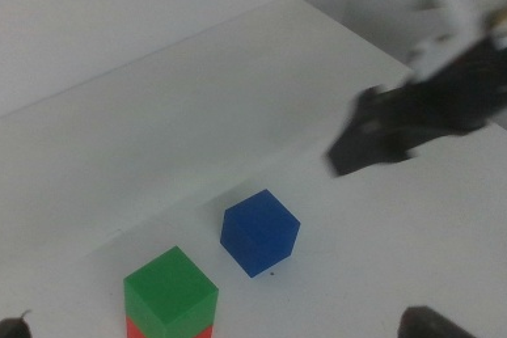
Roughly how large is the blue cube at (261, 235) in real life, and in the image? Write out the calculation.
Actual size ~ 6.8 cm
Endpoints: (235, 204), (282, 259)
Size in pixels = sqrt((282 - 235)**2 + (259 - 204)**2) = 72 px
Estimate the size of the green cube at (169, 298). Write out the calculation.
Actual size ~ 6.5 cm
Endpoints: (145, 266), (196, 334)
Size in pixels = sqrt((196 - 145)**2 + (334 - 266)**2) = 85 px
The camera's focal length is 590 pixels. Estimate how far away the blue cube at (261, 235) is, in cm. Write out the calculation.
Distance = focal length * actual size / size in pixels = 590 * 6.8 / 72 = 55.7 cm
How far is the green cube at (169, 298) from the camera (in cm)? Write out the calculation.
Distance = focal length * actual size / size in pixels = 590 * 6.5 / 85 = 45.1 cm
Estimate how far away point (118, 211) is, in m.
0.60
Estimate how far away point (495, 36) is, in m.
0.33
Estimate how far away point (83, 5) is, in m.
0.65
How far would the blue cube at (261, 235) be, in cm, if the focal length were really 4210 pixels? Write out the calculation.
Distance = focal length * actual size / size in pixels = 4210 * 6.8 / 72 = 397.6 cm
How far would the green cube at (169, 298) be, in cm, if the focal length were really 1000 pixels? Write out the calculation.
Distance = focal length * actual size / size in pixels = 1000 * 6.5 / 85 = 76.5 cm
